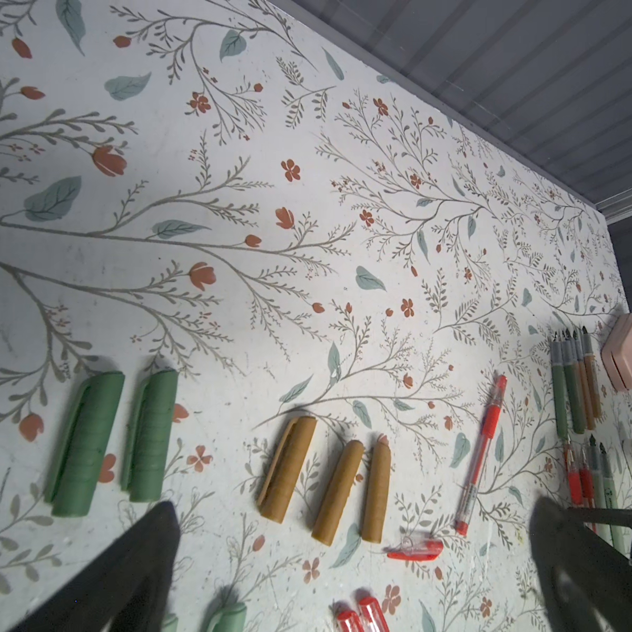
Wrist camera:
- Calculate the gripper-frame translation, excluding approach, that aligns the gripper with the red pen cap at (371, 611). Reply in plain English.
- The lateral and vertical move bringing the gripper in line with the red pen cap at (371, 611) is 12 millimeters to the right and 165 millimeters down.
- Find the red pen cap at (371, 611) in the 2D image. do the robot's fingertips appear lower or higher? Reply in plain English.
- The robot's fingertips are higher in the 2D image.
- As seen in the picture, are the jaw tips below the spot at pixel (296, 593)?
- No.
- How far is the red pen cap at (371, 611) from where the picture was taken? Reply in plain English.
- The photo places the red pen cap at (371, 611) at a depth of 220 millimeters.
